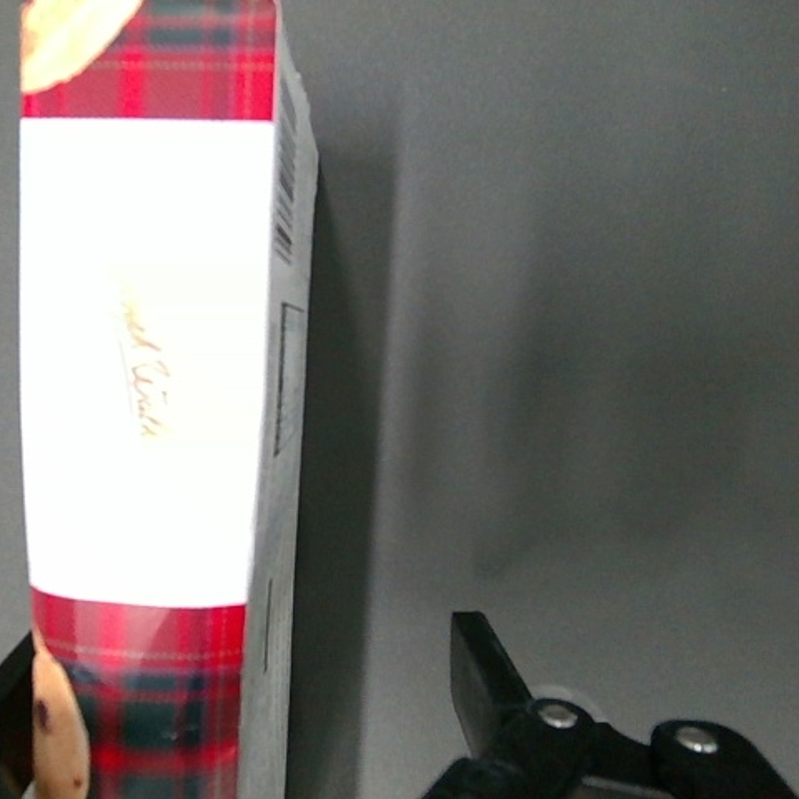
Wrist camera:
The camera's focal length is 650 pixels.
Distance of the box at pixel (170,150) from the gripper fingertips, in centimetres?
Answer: 11.5
